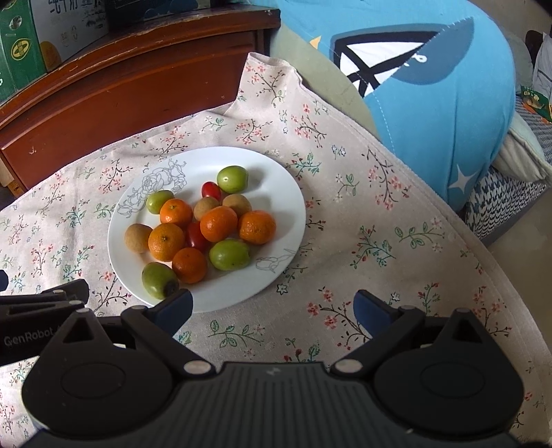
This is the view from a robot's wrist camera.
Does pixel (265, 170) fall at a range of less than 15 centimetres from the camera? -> No.
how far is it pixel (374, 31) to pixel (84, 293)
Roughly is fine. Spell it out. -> Twenty-nine centimetres.
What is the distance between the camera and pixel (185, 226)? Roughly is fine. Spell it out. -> Twenty-four centimetres.
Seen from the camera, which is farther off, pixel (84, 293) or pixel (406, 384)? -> Pixel (84, 293).
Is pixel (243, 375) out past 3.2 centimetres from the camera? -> Yes.
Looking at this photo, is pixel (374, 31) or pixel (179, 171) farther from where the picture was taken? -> Pixel (179, 171).
